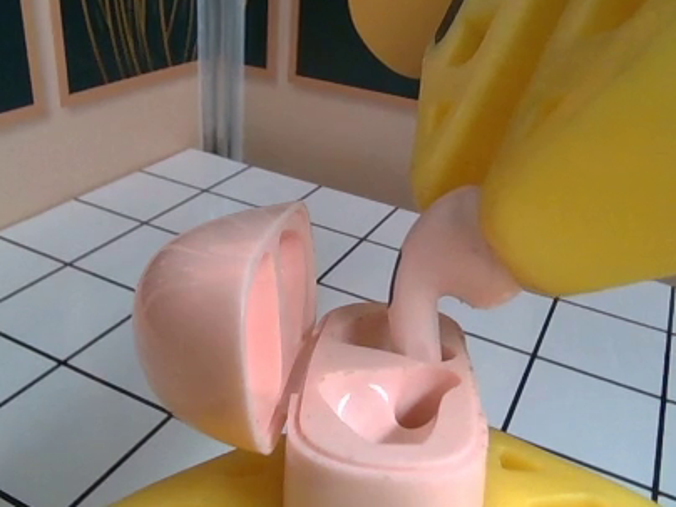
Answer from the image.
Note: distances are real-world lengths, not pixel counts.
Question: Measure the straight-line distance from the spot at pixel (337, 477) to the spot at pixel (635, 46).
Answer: Somewhere around 5.1cm.

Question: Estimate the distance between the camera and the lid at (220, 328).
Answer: About 7.2cm.

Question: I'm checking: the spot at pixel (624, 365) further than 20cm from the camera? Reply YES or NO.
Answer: YES.

